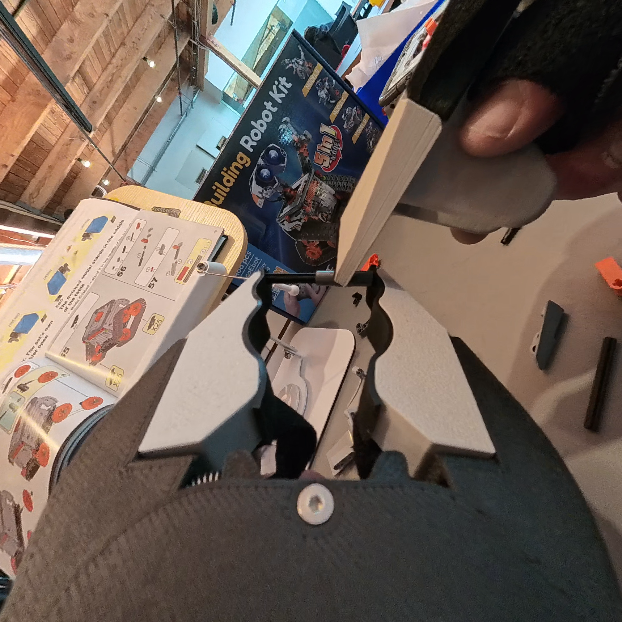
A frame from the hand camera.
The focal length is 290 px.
Is the distance from the camera to point (x=12, y=33) greater than the distance to point (x=69, y=255)?
Yes.
In terms of distance from the camera, does point (x=130, y=80) exceed the instruction booklet near (x=84, y=312)?
Yes.
I need to know: is point (x=471, y=567) over 10 centimetres from the camera?
No.
Nearer to camera: point (x=93, y=86), or point (x=434, y=179)?
Point (x=434, y=179).
